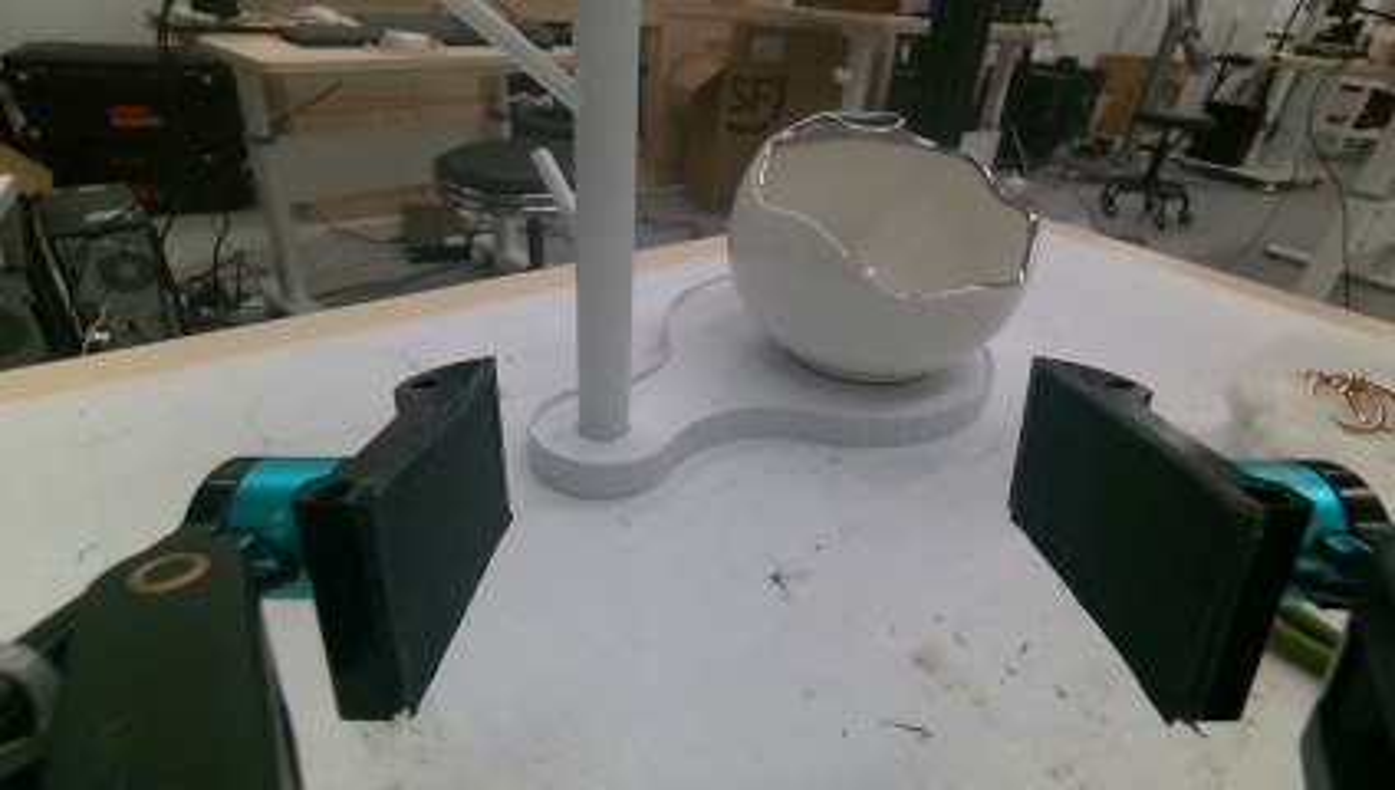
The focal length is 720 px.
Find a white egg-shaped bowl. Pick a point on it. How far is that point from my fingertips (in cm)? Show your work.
Where the fingertips would meet: at (758, 442), depth ≈ 11.4 cm
White egg-shaped bowl: at (880, 235), depth ≈ 37.2 cm
Forward = object depth - fingertip depth = 37.2 - 11.4 = 25.8 cm
Right of the fingertips ≈ 8.5 cm
Down from the fingertips ≈ -9.1 cm
Straight-line distance = √(forward² + right² + down²) = √(25.8² + 8.5² + (-9.1)²) = 28.6 cm
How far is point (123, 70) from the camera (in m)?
1.998
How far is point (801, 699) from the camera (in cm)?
19.8
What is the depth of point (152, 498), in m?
0.245
